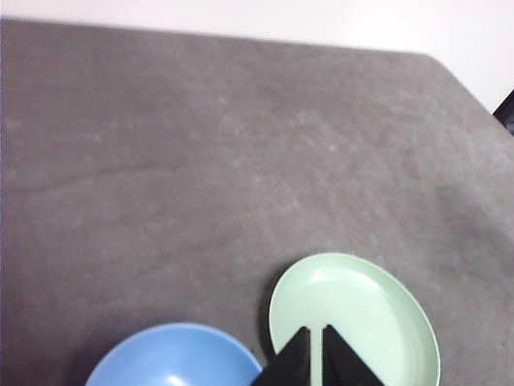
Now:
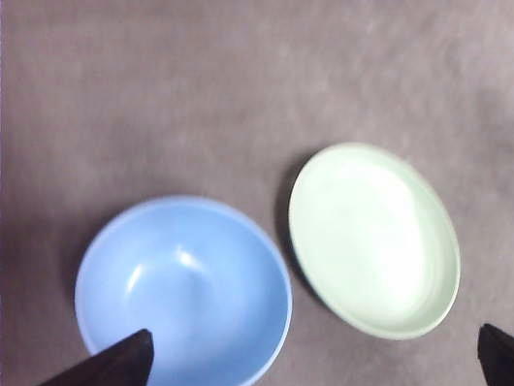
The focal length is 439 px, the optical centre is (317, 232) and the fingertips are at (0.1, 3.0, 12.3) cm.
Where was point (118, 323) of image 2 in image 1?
out of view
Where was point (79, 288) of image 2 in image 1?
out of view
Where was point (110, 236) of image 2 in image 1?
[105, 368]
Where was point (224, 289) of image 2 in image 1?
out of view
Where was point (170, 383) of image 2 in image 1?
out of view
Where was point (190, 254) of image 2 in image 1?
[178, 374]
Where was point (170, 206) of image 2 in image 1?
[157, 334]
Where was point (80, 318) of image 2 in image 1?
out of view
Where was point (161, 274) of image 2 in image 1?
out of view
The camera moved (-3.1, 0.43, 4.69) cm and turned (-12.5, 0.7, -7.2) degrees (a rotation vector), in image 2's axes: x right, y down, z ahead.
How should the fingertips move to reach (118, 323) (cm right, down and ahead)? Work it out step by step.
In image 1: out of view, so can't triangulate
Depth by eye ≈ 29.3 cm
Right of the camera = (x − centre x) × depth / focal length = (118 − 317) × 29.3 / 439 = -13.3 cm
Down from the camera = (y − centre y) × depth / focal length = (323 − 232) × 29.3 / 439 = 6.1 cm
From the fingertips = (right, down, depth) − fingertips = (-13.3, 6.1, 29.3) − (0.1, 3.0, 12.3) = (-13.4, 3.1, 17.0) cm
Between the fingers? no
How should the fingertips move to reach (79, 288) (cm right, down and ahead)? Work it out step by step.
In image 1: out of view, so can't triangulate
Depth by eye ≈ 25.7 cm
Right of the camera ≈ -13.8 cm
Down from the camera ≈ 3.2 cm
From the fingertips = (right, down, depth) − fingertips = (-13.8, 3.2, 25.7) − (0.1, 3.0, 12.3) = (-13.9, 0.2, 13.4) cm
Between the fingers? no
